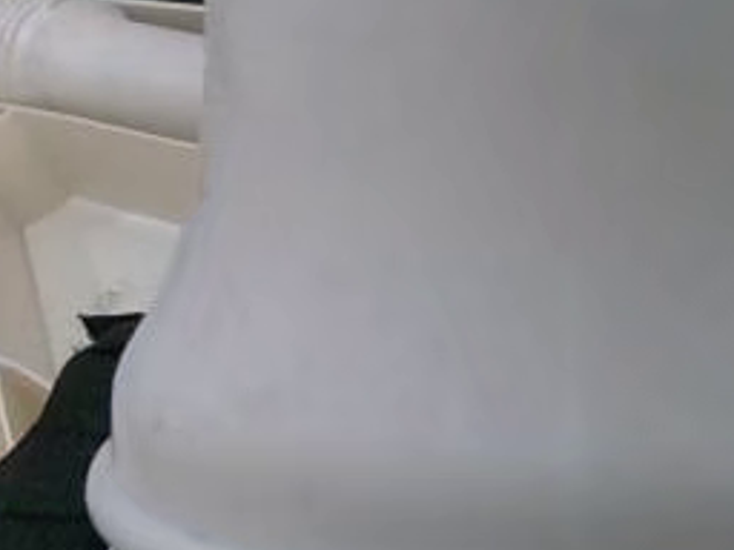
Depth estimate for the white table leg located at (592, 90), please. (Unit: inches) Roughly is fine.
Looks like 2 in.
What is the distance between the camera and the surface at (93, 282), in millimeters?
Somewhere near 304 mm.
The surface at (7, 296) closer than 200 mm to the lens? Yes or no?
no
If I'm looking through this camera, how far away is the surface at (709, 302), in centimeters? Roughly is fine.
Approximately 5 cm.
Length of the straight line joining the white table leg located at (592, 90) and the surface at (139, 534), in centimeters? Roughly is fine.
roughly 3 cm
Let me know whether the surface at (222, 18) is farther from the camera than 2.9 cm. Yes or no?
yes
